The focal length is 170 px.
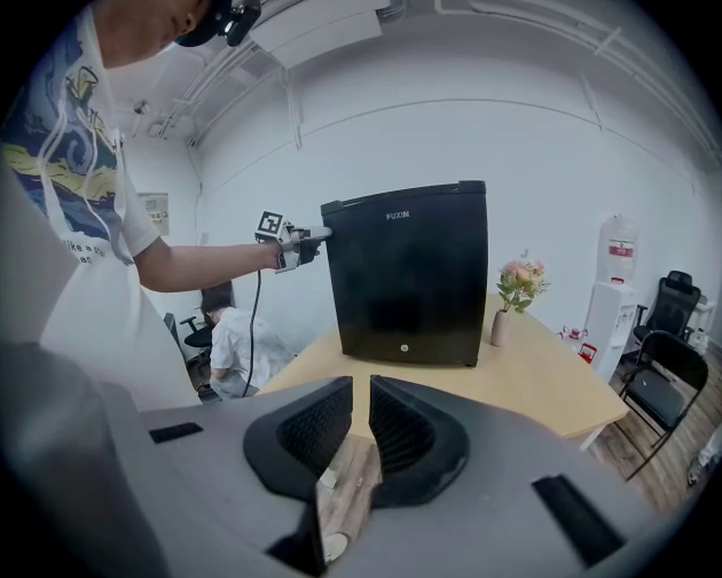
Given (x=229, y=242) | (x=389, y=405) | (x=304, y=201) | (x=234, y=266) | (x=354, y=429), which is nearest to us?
(x=389, y=405)

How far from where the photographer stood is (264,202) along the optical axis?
138.8 cm

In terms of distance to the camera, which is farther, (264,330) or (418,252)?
(264,330)

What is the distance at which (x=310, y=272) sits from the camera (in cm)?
140.2

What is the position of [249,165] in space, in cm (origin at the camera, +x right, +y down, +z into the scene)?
(-112.2, -124.3, 135.2)

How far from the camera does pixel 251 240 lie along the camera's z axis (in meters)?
1.527

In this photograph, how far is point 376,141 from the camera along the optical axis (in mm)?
1008

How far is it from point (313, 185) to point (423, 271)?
4.084ft

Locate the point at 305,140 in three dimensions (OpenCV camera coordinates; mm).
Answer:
(-460, -1233, 1146)

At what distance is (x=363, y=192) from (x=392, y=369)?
1.126m

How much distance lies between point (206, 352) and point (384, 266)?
261.9cm

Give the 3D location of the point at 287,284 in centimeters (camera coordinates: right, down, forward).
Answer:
(-67.6, -3.8, 151.4)

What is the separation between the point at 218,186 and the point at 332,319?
2075mm

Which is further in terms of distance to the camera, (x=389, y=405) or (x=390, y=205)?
(x=390, y=205)

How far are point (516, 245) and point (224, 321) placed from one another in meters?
1.920

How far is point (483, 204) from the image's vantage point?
1.036ft

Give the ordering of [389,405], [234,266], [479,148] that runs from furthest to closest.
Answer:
1. [479,148]
2. [234,266]
3. [389,405]

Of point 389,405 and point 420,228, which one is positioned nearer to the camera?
point 389,405

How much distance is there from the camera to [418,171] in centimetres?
98.4

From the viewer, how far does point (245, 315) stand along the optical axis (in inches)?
39.43

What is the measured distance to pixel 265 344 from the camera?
0.979 m

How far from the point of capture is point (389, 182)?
1.060 meters
